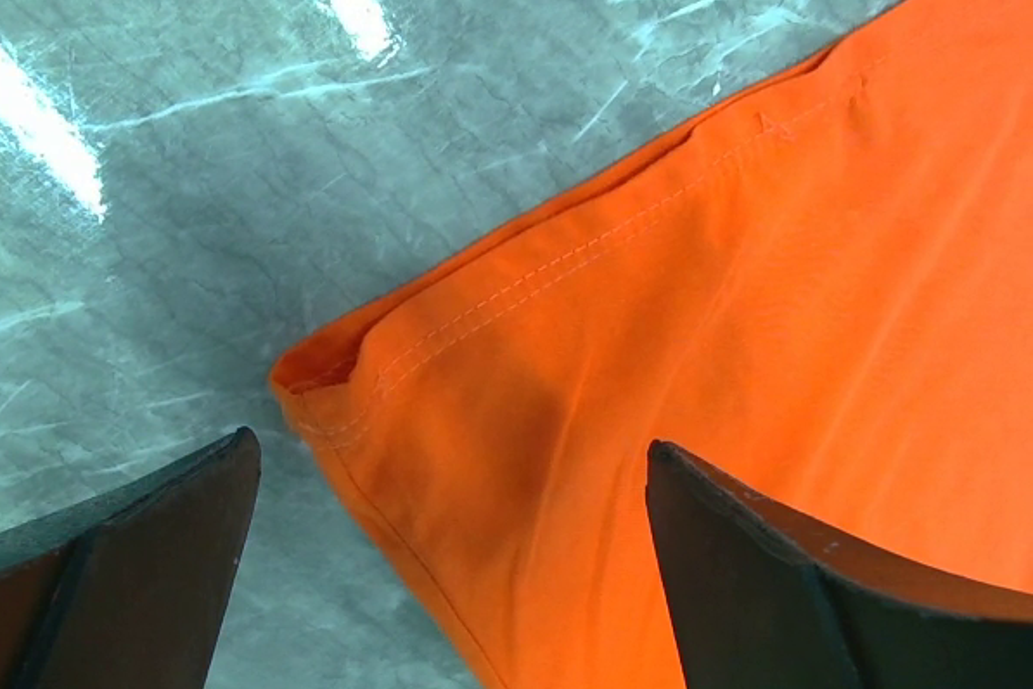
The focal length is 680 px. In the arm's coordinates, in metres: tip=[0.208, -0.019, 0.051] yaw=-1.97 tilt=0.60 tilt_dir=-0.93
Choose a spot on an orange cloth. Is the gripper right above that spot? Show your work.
Orange cloth: at (784, 293)
Spot straight below the gripper: (405, 381)
Offset right in the image ~ 0.123 m
Offset up in the image ~ 0.017 m
Image right, in the arm's axes = (cos(yaw), sin(yaw)) = (cos(-1.97), sin(-1.97)) = (-0.389, -0.921)
Image up, in the arm's axes = (-sin(yaw), cos(yaw)) = (0.921, -0.389)
Move = offset right * image right + offset up * image up = 0.123 * (-0.389, -0.921) + 0.017 * (0.921, -0.389) = (-0.032, -0.120) m
Goal = tip + move = (0.208, -0.019) + (-0.032, -0.120) = (0.176, -0.139) m
Length of the move = sqrt((-0.032)**2 + (-0.120)**2) = 0.124 m
Lined up (within 0.02 m)? 0.124 >= 0.02, so no
